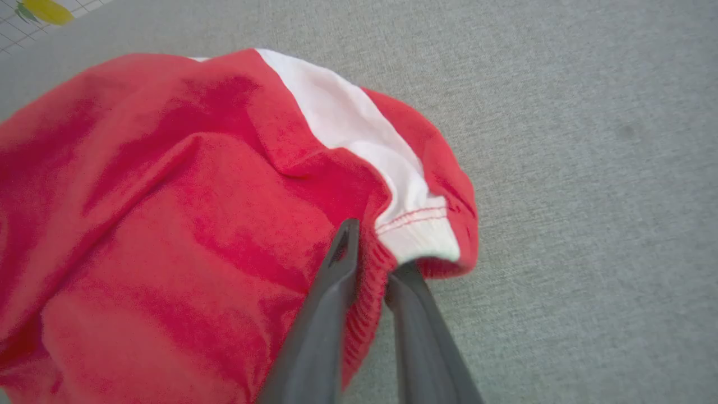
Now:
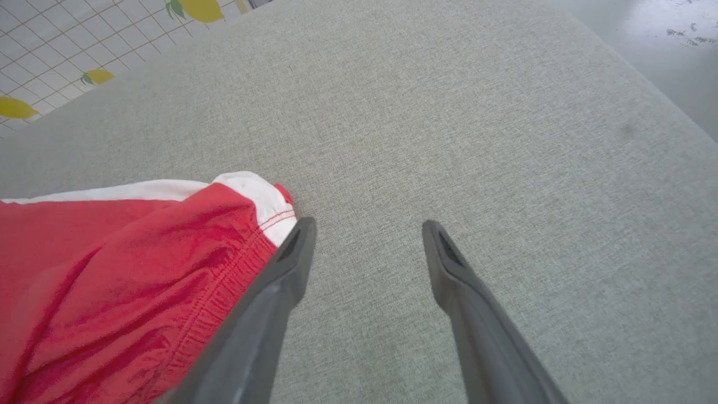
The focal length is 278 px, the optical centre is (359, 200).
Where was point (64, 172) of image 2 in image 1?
hidden
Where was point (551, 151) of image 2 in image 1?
out of view
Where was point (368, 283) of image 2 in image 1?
[510, 286]
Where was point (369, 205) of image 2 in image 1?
[518, 178]
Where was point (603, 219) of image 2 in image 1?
out of view
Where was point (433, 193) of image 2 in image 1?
[613, 175]
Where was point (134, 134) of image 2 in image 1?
[190, 41]
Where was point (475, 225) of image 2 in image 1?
[668, 230]
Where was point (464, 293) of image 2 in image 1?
on the gripper
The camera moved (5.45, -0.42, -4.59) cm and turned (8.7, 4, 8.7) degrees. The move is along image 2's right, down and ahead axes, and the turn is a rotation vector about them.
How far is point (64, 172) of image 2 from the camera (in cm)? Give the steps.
Match in image 1: hidden, so can't triangulate
Estimated depth ≈ 23.7 cm
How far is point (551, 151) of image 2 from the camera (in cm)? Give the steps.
Match in image 1: out of view, so can't triangulate
Estimated depth ≈ 17.7 cm
